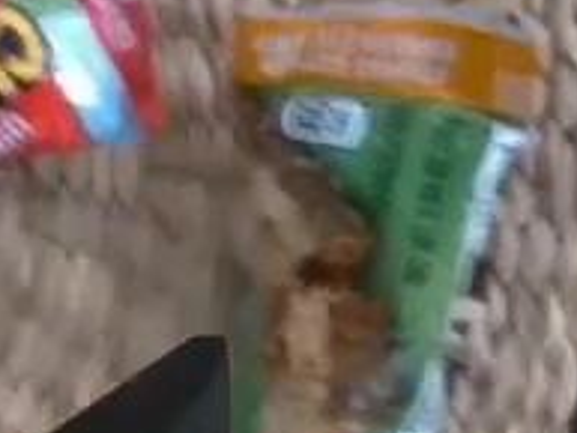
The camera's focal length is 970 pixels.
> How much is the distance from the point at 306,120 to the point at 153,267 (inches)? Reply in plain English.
I'd say 1.6 in.
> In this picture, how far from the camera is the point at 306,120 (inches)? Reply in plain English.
It's about 5.6 in away.
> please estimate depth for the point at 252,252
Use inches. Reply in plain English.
The depth is 6.2 in.
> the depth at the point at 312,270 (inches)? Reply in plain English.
Roughly 5.8 in.
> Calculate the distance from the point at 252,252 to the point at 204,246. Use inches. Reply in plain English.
Somewhere around 0.4 in.
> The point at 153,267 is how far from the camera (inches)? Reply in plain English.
Maybe 6.5 in.
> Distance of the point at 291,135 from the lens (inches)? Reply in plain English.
Depth: 5.7 in.
